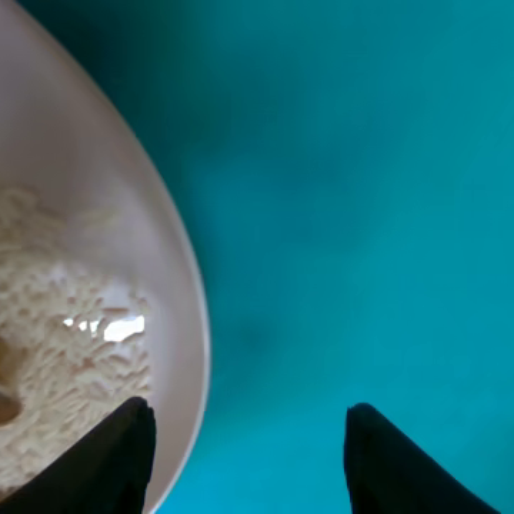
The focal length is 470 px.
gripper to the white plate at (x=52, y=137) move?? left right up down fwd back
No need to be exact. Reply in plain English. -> To get to the white plate: 4 cm left, 5 cm up and 3 cm forward.
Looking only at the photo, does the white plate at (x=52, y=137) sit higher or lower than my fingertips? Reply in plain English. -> The white plate at (x=52, y=137) is higher in the photo.
